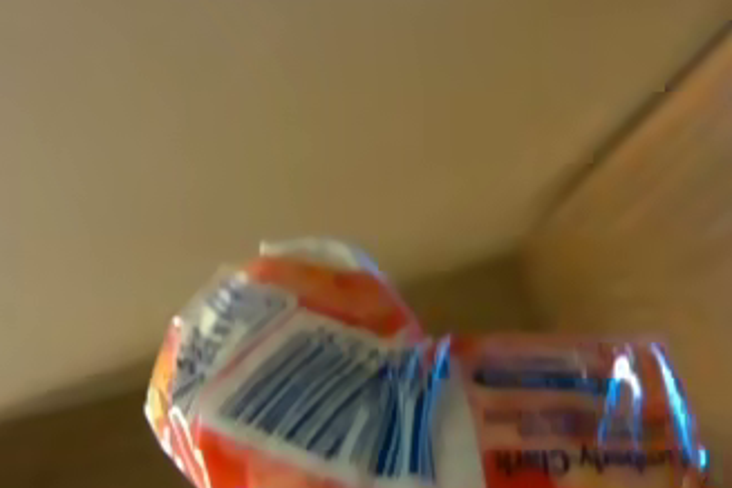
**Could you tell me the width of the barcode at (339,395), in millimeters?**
about 19 mm

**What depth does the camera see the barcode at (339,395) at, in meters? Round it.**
about 0.07 m

